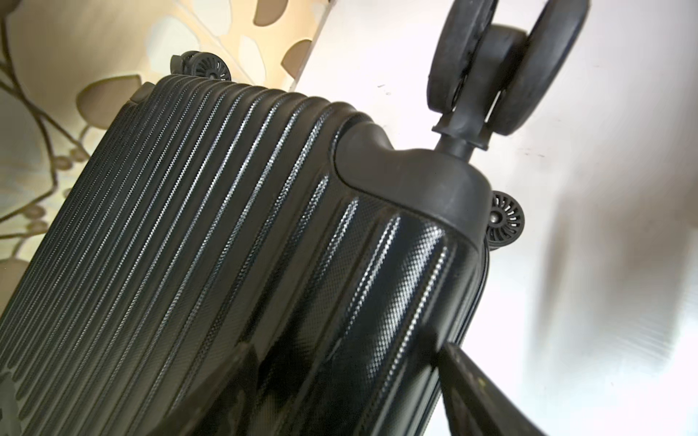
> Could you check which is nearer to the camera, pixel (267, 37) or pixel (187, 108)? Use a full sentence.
Of pixel (267, 37) and pixel (187, 108), nearest the camera position is pixel (187, 108).
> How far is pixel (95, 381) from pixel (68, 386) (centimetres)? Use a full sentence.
Measured in 3D, the distance from pixel (95, 381) to pixel (68, 386) is 2.8 centimetres.
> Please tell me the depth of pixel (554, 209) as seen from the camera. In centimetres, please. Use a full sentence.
As far as I can tell, pixel (554, 209) is 25.1 centimetres from the camera.
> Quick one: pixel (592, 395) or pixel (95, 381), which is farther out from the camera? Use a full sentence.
Between pixel (95, 381) and pixel (592, 395), the object deeper in the scene is pixel (592, 395).
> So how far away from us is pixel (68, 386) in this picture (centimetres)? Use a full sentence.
The image puts pixel (68, 386) at a depth of 14.4 centimetres.
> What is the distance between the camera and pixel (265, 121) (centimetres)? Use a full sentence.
From the lens, pixel (265, 121) is about 13.0 centimetres away.
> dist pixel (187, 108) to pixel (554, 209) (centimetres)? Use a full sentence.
A string stretched from pixel (187, 108) to pixel (554, 209) would measure 33.8 centimetres.
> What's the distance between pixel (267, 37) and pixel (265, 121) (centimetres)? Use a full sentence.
distance from pixel (267, 37) to pixel (265, 121) is roughly 43.3 centimetres
